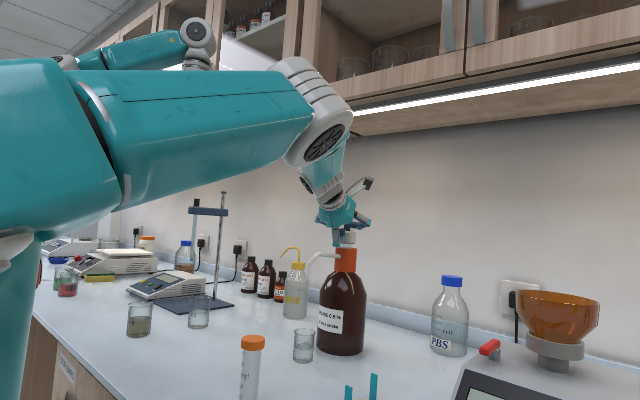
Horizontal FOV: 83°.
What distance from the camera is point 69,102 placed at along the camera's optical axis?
19.3 centimetres

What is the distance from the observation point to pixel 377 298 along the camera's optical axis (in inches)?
44.90

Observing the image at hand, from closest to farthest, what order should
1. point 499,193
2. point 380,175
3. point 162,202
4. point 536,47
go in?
point 536,47, point 499,193, point 380,175, point 162,202

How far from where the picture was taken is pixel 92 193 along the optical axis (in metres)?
0.192

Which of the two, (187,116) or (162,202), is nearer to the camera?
(187,116)

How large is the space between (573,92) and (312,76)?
2.085 feet

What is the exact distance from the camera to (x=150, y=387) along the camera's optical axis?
1.967 feet

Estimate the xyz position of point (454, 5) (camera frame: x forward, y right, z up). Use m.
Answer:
(0.710, 0.263, 0.380)

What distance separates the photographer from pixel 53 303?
1.048 m

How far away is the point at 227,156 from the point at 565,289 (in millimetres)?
860

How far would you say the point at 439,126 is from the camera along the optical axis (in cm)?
104.6

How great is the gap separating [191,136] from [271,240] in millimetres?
1269

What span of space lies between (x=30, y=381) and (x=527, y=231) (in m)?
1.731

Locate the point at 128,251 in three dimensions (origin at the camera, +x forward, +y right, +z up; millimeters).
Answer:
(1608, -848, -228)

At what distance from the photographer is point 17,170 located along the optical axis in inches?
6.74

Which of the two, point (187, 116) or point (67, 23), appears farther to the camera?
point (67, 23)

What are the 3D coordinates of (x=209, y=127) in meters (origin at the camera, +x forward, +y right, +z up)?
(0.255, -0.078, 0.051)

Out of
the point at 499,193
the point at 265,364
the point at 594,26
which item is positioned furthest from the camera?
the point at 499,193

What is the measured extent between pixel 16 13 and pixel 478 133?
149.78 inches

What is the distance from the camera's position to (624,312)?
2.475ft

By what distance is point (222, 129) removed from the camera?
10.39 inches

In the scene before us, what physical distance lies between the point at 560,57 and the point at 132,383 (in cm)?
89.7

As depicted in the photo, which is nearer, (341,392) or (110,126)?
(110,126)
